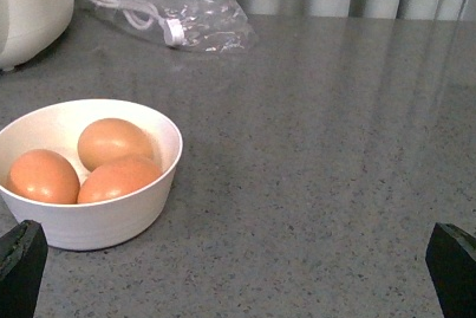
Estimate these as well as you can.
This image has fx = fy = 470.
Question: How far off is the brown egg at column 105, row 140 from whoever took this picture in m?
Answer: 0.311 m

